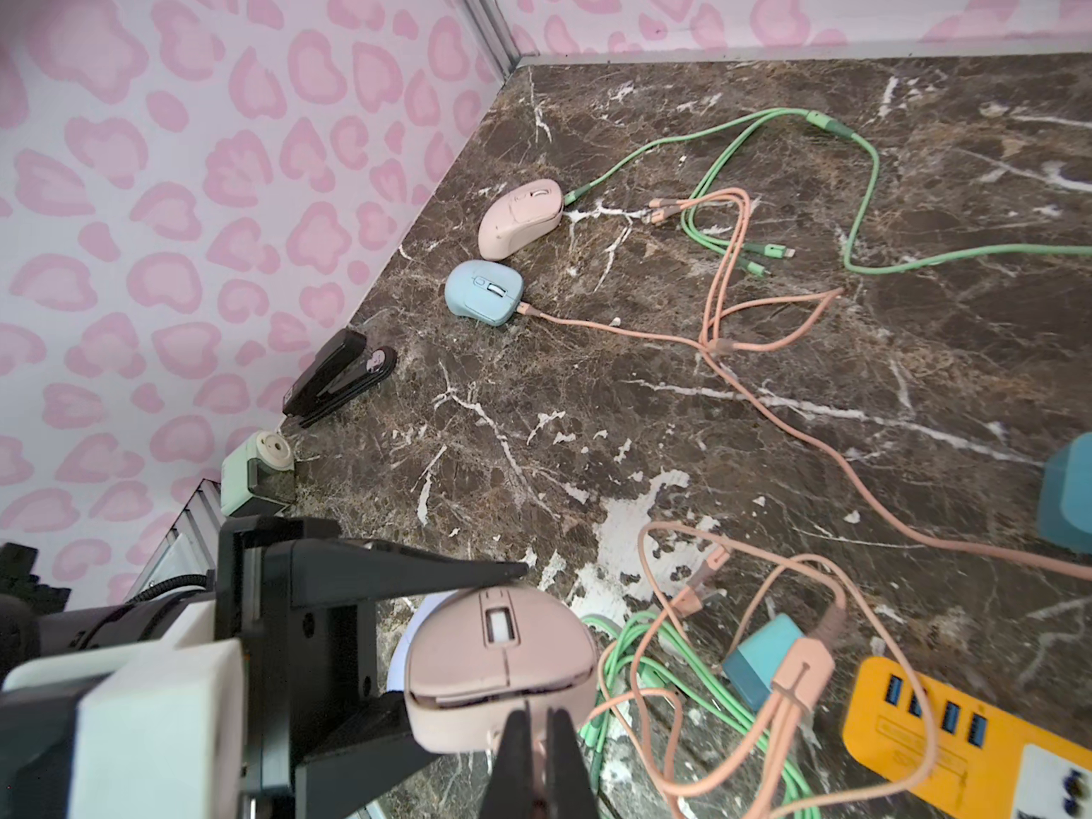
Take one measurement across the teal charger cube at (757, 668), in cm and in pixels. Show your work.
Actual size ~ 4.6 cm
Opposite edges: (736, 690), (798, 628)
Apparent size = sqrt((798 - 736)**2 + (690 - 628)**2) = 88 px
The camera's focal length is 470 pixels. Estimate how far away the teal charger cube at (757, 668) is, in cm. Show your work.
Distance = focal length * actual size / apparent size = 470 * 4.6 / 88 = 24.6 cm
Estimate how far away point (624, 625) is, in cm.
33.4
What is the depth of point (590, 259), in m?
0.48
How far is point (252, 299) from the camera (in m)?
0.63
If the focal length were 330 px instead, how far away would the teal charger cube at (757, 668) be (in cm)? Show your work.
Distance = focal length * actual size / apparent size = 330 * 4.6 / 88 = 17.2 cm
